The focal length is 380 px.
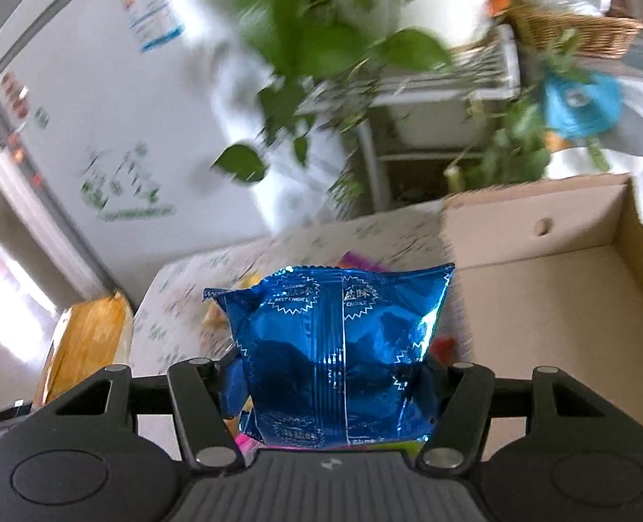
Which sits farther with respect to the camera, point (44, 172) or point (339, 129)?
point (44, 172)

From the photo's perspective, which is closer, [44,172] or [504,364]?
[504,364]

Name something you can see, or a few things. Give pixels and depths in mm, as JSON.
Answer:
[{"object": "open cardboard box", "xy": [574, 295], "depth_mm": 281}, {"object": "orange bag", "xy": [83, 347], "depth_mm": 198}, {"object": "blue foil snack bag", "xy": [336, 347], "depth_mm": 109}]

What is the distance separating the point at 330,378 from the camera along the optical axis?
0.359 ft

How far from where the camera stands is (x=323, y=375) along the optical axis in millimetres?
110

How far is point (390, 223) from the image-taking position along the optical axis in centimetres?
45.1

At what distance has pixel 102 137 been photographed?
459mm

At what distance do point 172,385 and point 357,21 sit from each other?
1.081 feet

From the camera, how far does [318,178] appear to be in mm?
595

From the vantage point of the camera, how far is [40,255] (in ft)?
2.38

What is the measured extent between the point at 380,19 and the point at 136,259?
2.007 ft

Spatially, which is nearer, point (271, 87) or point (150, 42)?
point (150, 42)

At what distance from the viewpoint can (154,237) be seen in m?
0.60

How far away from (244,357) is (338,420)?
3.5 centimetres

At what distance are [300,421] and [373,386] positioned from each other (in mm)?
26

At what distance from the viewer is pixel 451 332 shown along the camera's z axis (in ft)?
1.02

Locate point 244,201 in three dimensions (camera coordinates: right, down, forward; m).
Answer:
(-0.095, -0.073, 0.466)

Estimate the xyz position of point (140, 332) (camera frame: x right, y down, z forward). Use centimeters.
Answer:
(-22.4, 8.9, 43.2)
